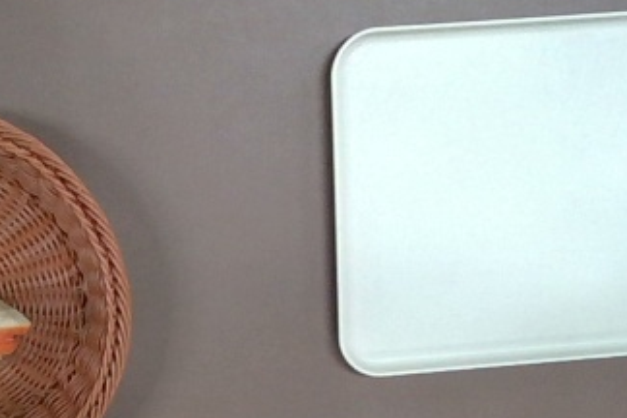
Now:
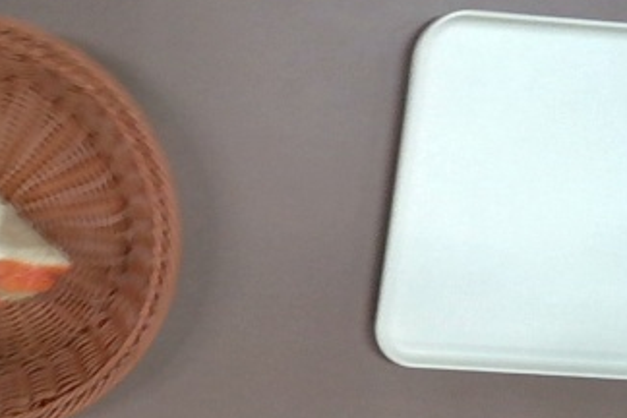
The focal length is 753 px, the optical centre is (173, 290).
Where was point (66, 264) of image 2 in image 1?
[26, 323]
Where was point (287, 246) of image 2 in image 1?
[240, 276]
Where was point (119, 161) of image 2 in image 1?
[62, 218]
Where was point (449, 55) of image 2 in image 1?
[365, 72]
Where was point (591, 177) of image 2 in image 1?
[523, 167]
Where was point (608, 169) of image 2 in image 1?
[538, 157]
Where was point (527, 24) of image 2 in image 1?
[434, 32]
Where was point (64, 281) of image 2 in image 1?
[28, 340]
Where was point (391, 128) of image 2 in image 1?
[322, 148]
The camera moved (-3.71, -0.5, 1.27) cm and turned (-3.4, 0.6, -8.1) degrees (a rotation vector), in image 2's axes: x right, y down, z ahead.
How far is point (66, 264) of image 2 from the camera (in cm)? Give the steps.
In image 1: (26, 323)
Lens distortion: small
With the camera's turn undone = (26, 323) rotated by (3.4, -0.6, 8.1) degrees = (18, 257)
Shift in x = 18 - 66 = -48 px
Pixels from centre = 18 - 173 = -155 px
Depth = (focal length * move right - pixels from centre * move ahead) / shift = (753 * (-3.71) - (-155) * 1.27) / (-48) = (-2793.63 - (-196.85)) / (-48) = -2596.78 / (-48) = 54.1 cm
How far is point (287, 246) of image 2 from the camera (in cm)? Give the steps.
In image 1: (240, 276)
Lens distortion: small
With the camera's turn undone = (240, 276) rotated by (3.4, -0.6, 8.1) degrees = (237, 240)
Shift in x = 237 - 287 = -50 px
Pixels from centre = 237 - 173 = 64 px
Depth = (focal length * move right - pixels from centre * move ahead) / shift = (753 * (-3.71) - 64 * 1.27) / (-50) = (-2793.63 - 81.28) / (-50) = -2874.91 / (-50) = 57.5 cm
